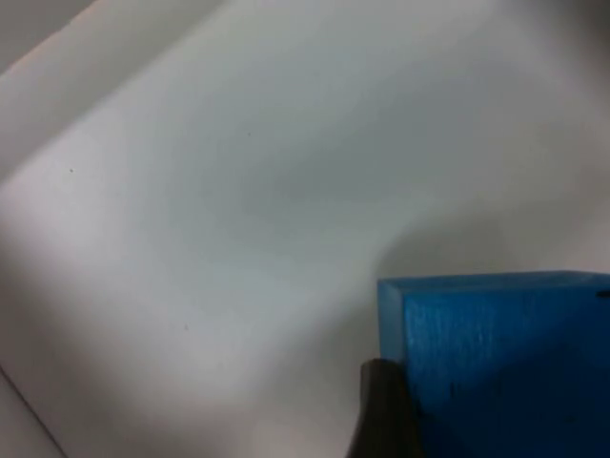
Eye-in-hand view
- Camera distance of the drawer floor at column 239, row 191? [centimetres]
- roughly 18 centimetres
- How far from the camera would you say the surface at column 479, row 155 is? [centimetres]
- roughly 18 centimetres
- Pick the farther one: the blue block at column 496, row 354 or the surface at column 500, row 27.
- the surface at column 500, row 27
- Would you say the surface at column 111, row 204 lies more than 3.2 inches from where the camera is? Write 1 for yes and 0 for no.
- 1
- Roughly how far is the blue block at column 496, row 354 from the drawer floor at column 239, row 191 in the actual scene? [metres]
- roughly 0.10 metres
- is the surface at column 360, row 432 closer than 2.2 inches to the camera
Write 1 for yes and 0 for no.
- 0
